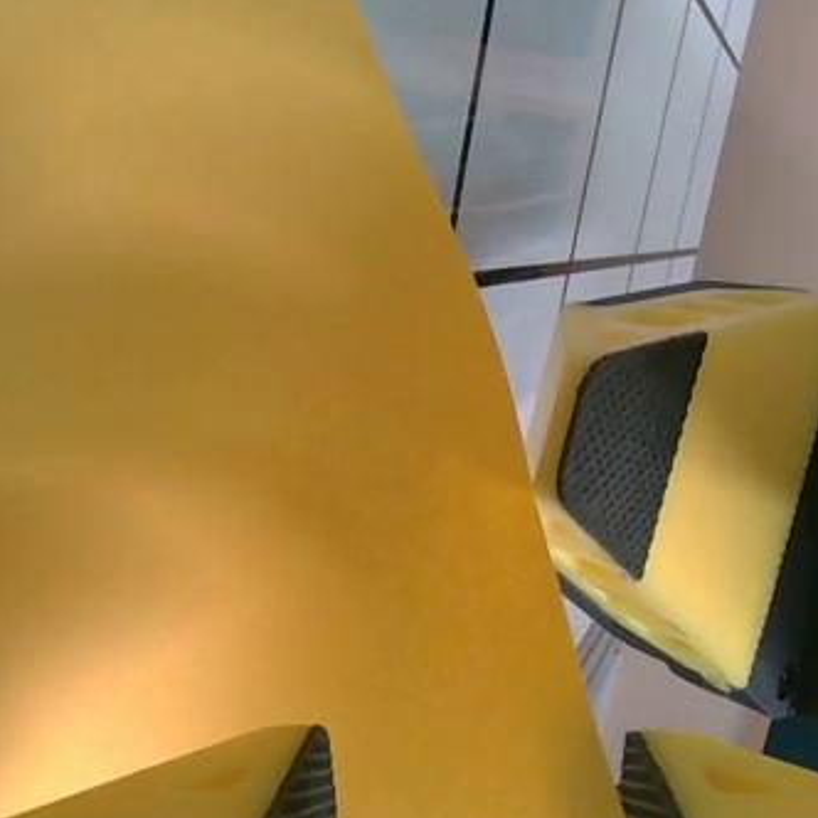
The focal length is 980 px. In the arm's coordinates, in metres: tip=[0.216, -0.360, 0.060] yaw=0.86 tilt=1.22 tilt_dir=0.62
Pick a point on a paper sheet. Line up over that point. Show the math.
Paper sheet: at (104, 454)
Where the gripper would land: (71, 630)
Offset right in the image: about 0.013 m
Offset up in the image: about 0.015 m
Image right, in the arm's axes = (cos(yaw), sin(yaw)) = (cos(0.86), sin(0.86)) = (0.652, 0.758)
Image up, in the arm's axes = (-sin(yaw), cos(yaw)) = (-0.758, 0.652)
Move = offset right * image right + offset up * image up = 0.013 * (0.652, 0.758) + 0.015 * (-0.758, 0.652) = (-0.003, 0.020) m
Goal = tip + move = (0.216, -0.360) + (-0.003, 0.020) = (0.213, -0.340) m
Length of the move = sqrt((-0.003)^2 + 0.020^2) = 0.02022 m
Lined up before moving (within 0.02 m)? 0.02022 >= 0.02, so no
